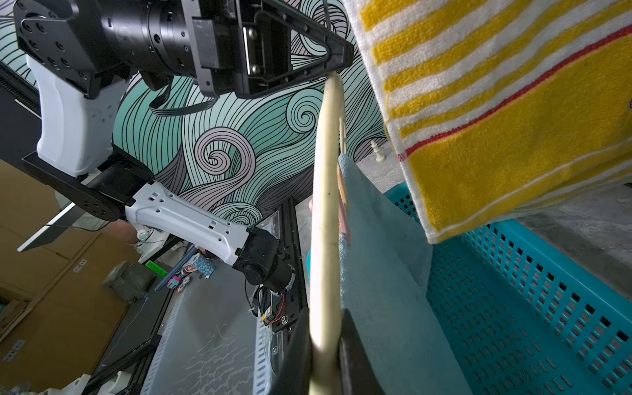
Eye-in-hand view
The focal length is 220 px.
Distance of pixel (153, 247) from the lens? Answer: approximately 108.5 cm
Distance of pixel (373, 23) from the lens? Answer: approximately 11.5 cm
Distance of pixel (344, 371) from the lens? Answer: approximately 6.5 cm
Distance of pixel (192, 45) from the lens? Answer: approximately 15.3 cm
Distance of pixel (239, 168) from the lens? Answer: approximately 67.6 cm
